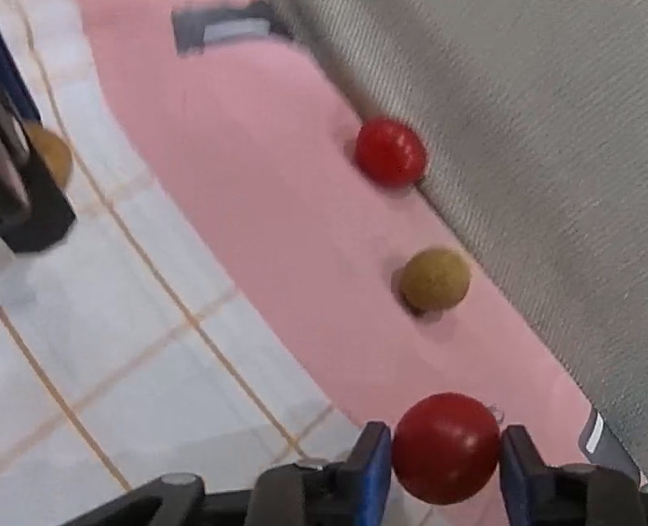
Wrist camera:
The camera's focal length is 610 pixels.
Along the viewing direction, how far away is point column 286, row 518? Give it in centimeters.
8.2cm or so.
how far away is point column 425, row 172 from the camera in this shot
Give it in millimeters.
Roughly 278mm.
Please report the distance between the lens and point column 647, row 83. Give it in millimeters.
Estimated at 232mm.
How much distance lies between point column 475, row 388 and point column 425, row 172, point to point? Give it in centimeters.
Roughly 10.5cm.
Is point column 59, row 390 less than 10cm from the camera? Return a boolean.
False
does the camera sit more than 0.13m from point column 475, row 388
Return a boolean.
True
